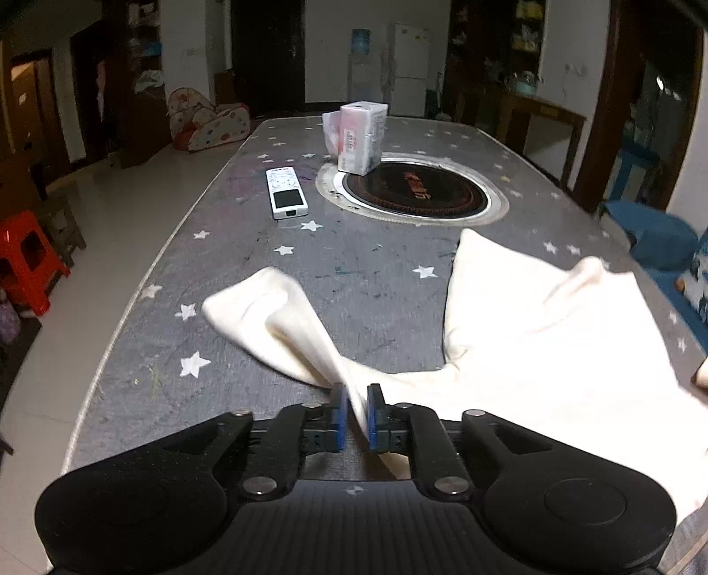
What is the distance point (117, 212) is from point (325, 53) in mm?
3523

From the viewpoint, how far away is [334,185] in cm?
48.6

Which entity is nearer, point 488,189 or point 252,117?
point 488,189

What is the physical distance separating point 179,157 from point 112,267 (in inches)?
76.50

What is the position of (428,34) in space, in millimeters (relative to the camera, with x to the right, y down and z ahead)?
(955, -3657, 3103)

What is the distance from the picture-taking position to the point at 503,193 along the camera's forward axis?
50.7 centimetres

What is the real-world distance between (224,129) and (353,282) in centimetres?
329.4

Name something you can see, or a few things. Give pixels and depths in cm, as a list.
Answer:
- white remote (286, 192): 42.8 cm
- wrapped tissue pack (361, 134): 47.3 cm
- round inset burner (413, 189): 49.1 cm

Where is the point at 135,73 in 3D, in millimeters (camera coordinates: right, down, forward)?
(-2373, -2559, 2200)

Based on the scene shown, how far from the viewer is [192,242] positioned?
0.361 metres

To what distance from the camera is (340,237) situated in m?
0.369

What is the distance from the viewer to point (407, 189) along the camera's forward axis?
1.609ft

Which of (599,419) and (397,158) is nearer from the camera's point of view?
(599,419)

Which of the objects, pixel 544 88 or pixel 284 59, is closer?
pixel 544 88

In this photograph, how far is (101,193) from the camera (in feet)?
7.434

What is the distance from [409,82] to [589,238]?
4320 mm

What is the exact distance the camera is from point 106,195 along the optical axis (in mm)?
2190

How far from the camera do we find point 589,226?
0.454 metres
